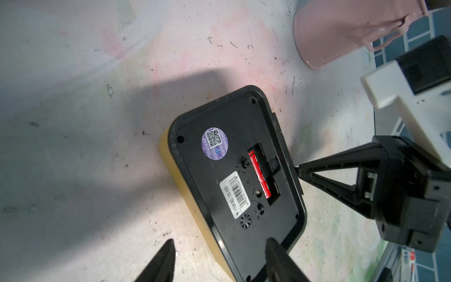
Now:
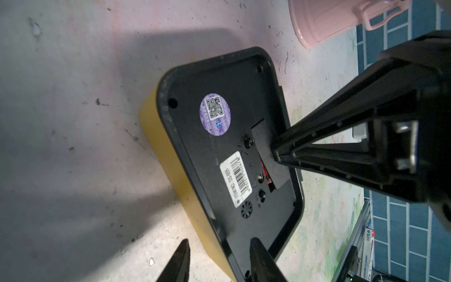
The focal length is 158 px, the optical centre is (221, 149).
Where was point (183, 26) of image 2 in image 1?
[202, 71]
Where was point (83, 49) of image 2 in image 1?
[136, 98]
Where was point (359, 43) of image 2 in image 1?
[376, 54]
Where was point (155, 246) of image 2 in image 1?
[180, 241]
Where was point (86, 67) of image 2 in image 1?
[137, 110]
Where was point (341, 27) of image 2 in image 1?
[344, 51]
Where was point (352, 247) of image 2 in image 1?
[385, 269]
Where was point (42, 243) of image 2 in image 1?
[107, 230]
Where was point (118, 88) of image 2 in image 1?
[156, 122]
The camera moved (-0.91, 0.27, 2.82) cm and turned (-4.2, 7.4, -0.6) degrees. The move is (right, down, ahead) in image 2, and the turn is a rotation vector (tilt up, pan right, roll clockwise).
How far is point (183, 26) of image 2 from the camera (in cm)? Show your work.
Same point in image 1: (202, 71)
Lens distortion: small, but non-square pixels can throw off triangulation
Depth by eye ≈ 11.4 cm
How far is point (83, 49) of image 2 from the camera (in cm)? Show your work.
Same point in image 1: (136, 98)
Lens distortion: small, but non-square pixels can throw off triangulation
Depth by eye ≈ 8.2 cm
